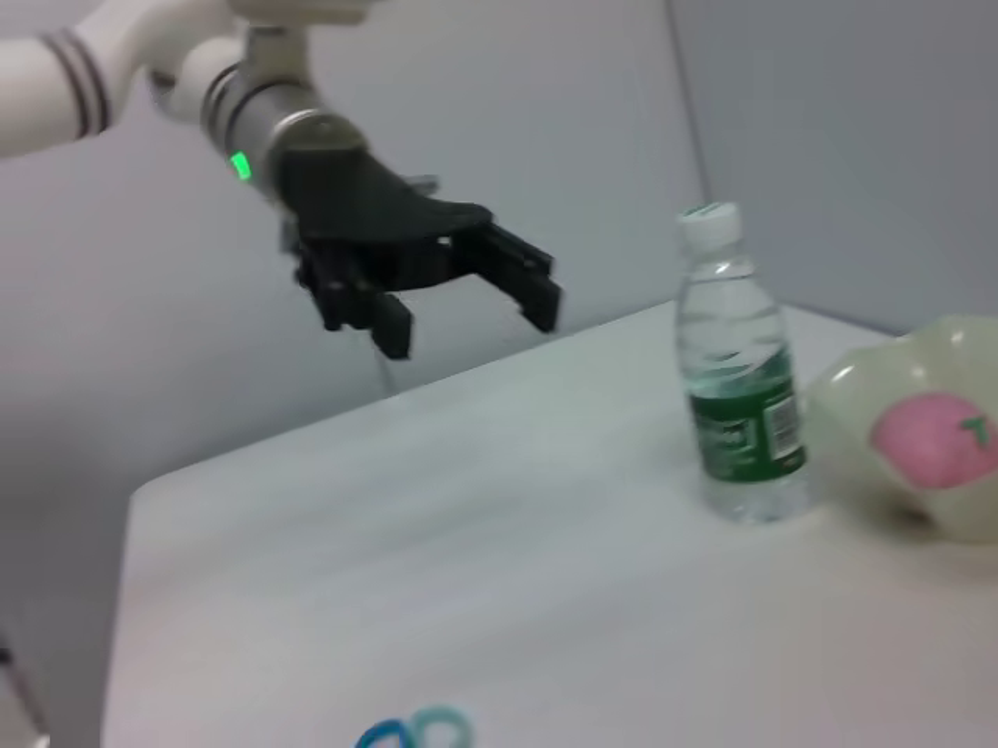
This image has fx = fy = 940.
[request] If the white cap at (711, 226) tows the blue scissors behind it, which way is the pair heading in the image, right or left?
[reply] Right
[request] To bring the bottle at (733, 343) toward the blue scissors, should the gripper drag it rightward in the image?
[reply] No
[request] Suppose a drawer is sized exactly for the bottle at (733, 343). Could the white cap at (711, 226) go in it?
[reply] Yes
